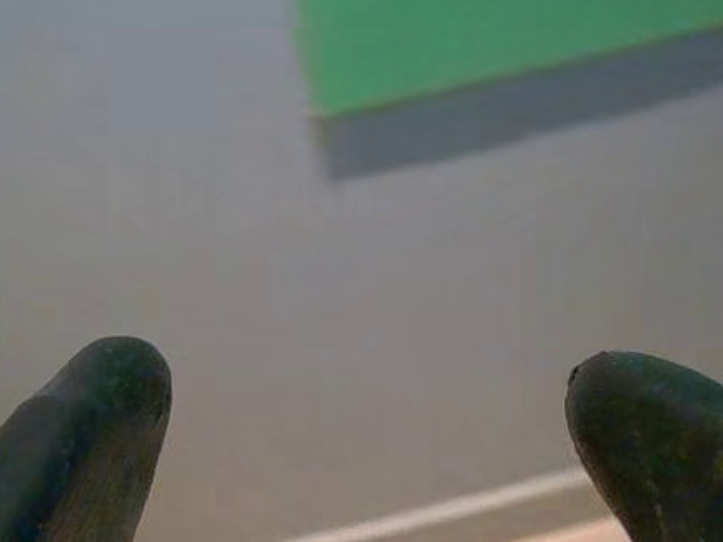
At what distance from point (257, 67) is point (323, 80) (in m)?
0.044

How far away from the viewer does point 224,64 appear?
18.14 inches

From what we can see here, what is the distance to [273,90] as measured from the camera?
1.562ft

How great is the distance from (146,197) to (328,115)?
0.147 metres

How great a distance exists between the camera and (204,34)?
44.8cm

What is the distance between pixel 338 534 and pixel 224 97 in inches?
21.89

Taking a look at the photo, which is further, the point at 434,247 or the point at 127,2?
the point at 434,247

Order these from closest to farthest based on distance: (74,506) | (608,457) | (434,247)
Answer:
(74,506) → (608,457) → (434,247)

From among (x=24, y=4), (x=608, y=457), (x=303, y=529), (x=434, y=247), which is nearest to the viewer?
(x=608, y=457)

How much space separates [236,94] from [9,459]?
0.436m

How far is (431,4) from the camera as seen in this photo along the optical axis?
450mm

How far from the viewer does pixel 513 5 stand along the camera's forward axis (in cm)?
46.5

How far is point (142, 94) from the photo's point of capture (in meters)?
0.462

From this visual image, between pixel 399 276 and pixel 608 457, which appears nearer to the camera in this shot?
pixel 608 457

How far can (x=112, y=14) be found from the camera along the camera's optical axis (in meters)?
0.431

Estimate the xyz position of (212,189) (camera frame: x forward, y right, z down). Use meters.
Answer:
(0.510, -0.111, -0.060)

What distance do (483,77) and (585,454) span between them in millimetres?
428

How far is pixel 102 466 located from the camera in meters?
0.072

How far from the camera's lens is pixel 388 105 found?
0.500 metres

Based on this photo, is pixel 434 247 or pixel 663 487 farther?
pixel 434 247

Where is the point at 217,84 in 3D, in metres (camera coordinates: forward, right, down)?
(0.467, -0.097, -0.125)

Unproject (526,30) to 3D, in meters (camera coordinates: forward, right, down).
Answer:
(0.479, 0.111, -0.161)

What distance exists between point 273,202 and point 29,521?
0.477 m
